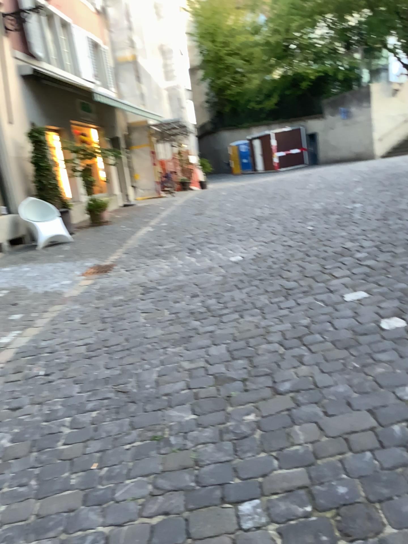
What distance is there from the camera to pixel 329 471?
66.0 inches

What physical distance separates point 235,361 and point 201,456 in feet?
2.64

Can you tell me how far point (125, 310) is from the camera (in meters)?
3.97

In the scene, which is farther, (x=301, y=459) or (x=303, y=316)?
(x=303, y=316)

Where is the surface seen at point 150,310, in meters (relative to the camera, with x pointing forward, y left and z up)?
(3.84, 0.44, -0.38)

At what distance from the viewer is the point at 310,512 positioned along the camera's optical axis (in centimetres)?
153

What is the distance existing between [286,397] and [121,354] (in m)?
1.32

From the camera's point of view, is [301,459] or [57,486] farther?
[57,486]

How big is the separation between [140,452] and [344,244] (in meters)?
3.17

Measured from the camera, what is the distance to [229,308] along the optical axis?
3492 mm

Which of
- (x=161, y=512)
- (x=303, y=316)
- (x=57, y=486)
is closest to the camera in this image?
(x=161, y=512)

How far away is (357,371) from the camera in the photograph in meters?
2.27

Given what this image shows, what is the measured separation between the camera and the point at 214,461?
1877mm

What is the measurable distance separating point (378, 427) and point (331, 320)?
1107mm

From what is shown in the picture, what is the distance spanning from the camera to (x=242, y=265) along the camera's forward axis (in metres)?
4.56

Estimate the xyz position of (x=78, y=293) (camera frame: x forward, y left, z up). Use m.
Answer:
(4.77, 1.32, -0.29)

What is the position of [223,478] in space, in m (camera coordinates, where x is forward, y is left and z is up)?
(1.77, -0.08, -0.83)

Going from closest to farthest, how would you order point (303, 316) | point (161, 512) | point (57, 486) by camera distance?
point (161, 512)
point (57, 486)
point (303, 316)

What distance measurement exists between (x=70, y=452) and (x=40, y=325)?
208cm

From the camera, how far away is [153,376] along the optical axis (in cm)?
270

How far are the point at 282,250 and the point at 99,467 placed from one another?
3.26 metres

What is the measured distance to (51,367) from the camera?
3129 millimetres
